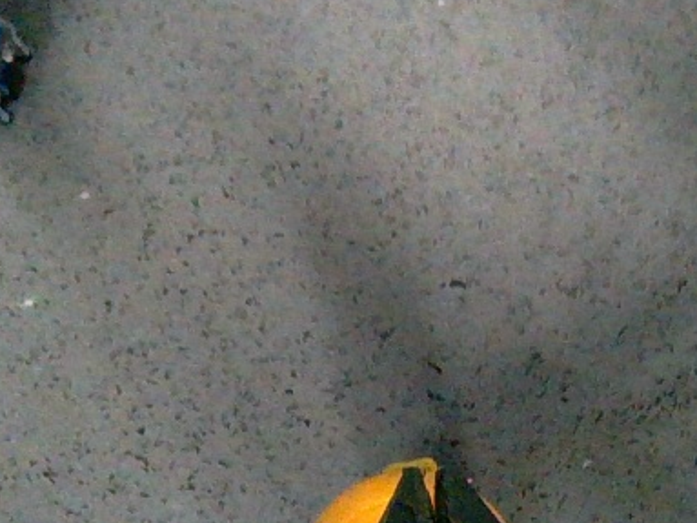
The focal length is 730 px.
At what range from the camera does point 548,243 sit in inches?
8.11

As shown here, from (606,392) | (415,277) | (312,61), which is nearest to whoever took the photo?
(606,392)

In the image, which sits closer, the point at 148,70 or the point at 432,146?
the point at 432,146

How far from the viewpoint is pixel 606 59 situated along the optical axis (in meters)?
0.22

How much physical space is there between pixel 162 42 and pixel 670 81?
0.543 ft

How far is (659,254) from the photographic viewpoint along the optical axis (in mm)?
199

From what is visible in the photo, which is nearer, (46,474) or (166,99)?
(46,474)

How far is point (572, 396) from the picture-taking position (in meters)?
0.19

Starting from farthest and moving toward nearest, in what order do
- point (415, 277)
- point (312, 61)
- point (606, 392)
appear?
1. point (312, 61)
2. point (415, 277)
3. point (606, 392)

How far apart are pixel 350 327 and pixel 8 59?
158mm

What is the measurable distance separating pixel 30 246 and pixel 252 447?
0.10 metres

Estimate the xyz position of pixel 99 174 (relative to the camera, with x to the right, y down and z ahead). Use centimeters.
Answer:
(-8.2, -2.8, 24.5)

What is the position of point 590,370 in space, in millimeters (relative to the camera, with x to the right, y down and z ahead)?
(65, 29, 191)

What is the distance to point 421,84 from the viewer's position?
0.23 m

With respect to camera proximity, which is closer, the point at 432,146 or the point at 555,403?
the point at 555,403

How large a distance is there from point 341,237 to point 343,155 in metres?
0.03

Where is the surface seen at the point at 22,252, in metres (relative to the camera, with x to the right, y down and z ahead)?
(-0.106, -0.003, 0.240)

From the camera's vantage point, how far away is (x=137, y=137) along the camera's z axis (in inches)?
9.70

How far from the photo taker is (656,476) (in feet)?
0.59

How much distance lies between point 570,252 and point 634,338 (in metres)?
0.03

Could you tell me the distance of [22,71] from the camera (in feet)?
0.87

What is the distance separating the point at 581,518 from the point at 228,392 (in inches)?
4.08

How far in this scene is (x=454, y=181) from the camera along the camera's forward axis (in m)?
0.22
